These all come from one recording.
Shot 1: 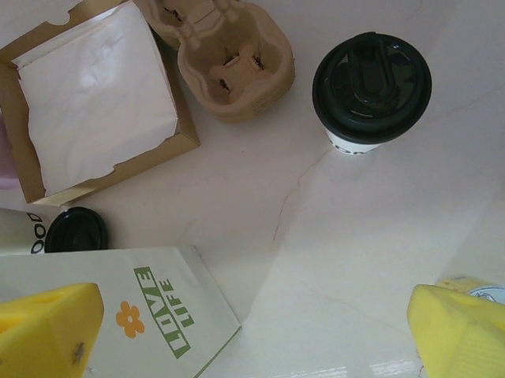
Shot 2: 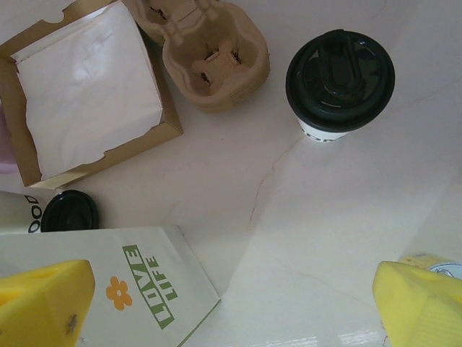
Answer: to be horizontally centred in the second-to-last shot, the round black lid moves left.
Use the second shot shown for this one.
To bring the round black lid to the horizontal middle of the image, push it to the left.
